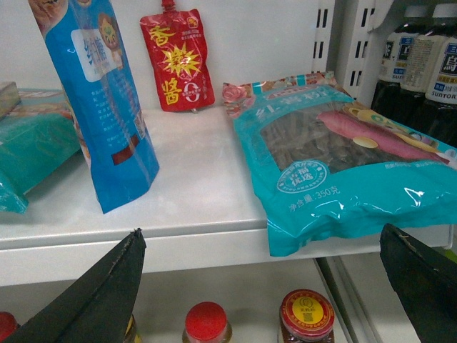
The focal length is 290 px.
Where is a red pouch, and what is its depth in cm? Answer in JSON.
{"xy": [176, 60], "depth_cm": 46.4}
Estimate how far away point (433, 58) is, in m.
0.389
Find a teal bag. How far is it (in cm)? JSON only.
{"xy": [343, 164], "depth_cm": 24.0}
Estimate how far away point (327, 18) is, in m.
0.482
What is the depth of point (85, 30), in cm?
20.9
